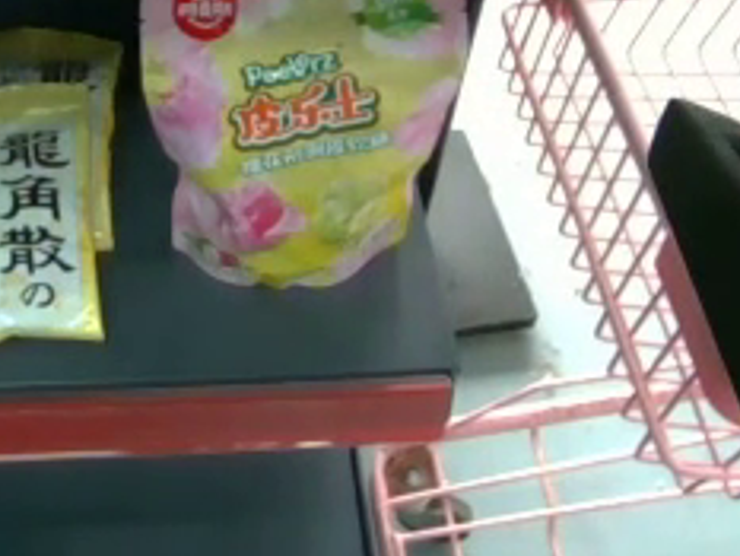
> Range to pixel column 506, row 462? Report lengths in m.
1.268 m
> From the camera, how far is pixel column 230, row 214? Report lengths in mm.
592 mm
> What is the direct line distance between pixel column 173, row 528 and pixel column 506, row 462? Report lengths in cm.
45.3 cm
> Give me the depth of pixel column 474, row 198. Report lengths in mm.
1388 mm
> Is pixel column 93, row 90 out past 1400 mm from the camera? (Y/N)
N
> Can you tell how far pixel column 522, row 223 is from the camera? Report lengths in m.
1.380 m
